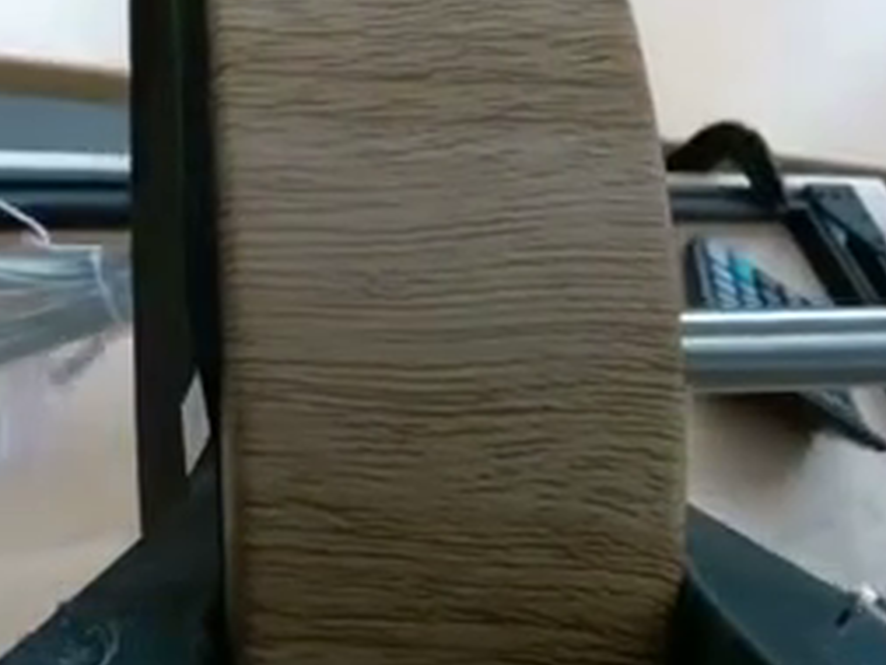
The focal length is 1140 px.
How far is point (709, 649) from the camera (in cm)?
7.4
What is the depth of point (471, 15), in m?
0.09
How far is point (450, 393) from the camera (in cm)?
8.1
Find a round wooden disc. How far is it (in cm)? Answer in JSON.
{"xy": [450, 285], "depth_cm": 8.3}
